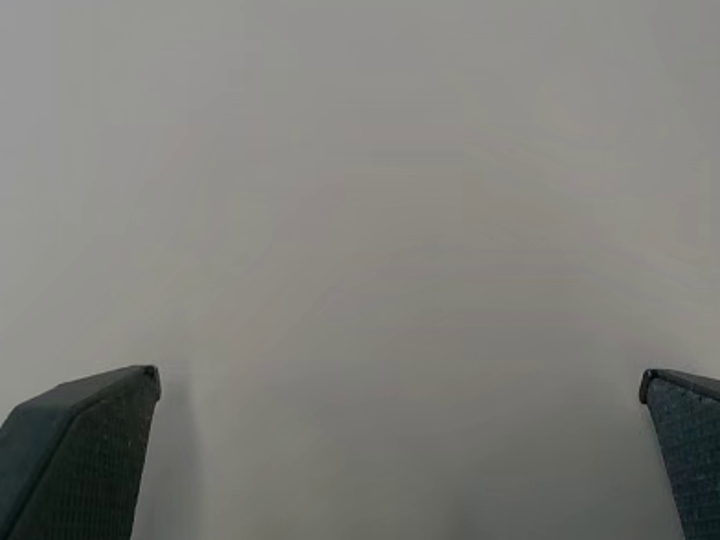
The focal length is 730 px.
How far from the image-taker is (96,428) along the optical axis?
0.076m

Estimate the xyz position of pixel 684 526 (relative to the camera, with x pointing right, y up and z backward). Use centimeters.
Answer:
(3.9, -3.1, -8.6)

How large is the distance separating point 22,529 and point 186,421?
0.046 meters

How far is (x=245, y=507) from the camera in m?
0.096

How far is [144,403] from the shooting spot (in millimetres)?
86

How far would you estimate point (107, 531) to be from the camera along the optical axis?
2.98 inches

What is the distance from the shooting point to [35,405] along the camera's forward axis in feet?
0.243

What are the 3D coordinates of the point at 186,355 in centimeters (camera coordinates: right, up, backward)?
(-2.7, -1.3, -11.1)

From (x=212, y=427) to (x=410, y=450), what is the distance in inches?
1.14

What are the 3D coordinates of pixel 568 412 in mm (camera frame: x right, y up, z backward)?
(30, -21, -105)

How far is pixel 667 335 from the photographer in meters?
0.114

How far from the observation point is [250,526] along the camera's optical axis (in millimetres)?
95

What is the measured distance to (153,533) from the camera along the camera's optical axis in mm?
94

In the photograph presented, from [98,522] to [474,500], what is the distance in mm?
49

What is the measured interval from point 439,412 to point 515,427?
0.43 inches

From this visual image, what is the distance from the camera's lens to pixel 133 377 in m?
0.086
